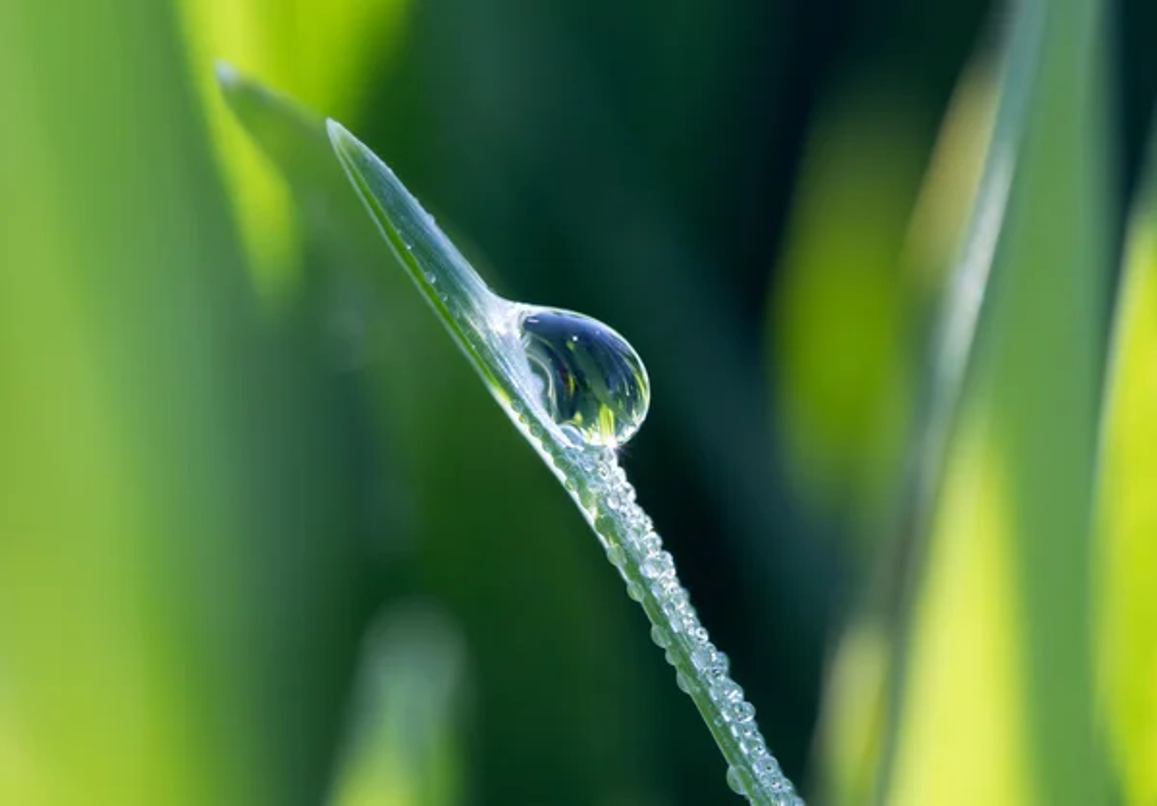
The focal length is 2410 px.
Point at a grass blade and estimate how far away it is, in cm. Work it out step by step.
Position in the image: (567, 463)
Opposite edges: (330, 122), (793, 799)
Size in pixels = √((793 - 330)² + (799 - 122)²) = 820 px
True size ≈ 1.4 cm
Distance = focal length · true size / size in pixels = 2410 · 1.4 / 820 = 4.1 cm
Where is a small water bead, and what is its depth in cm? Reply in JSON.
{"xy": [587, 376], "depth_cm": 4.4}
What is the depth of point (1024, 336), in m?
0.05
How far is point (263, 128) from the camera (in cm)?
5.6
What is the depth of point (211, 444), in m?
0.07
